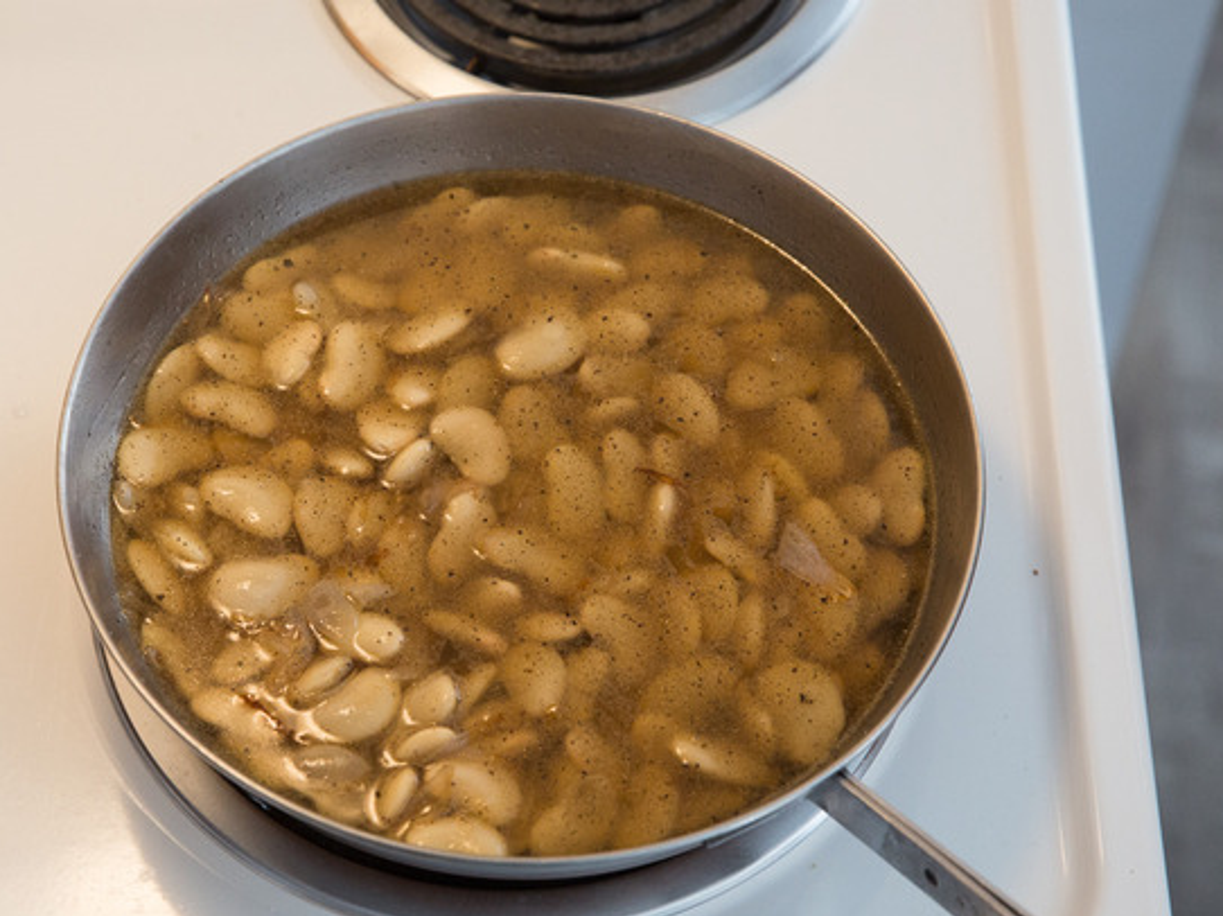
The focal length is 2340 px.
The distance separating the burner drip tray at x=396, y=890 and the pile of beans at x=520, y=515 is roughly 11cm.
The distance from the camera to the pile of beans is 69cm.
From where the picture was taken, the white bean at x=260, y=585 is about 67cm away.
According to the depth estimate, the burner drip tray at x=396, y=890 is 67cm from the camera.
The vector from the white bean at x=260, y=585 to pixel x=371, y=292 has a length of 10cm.
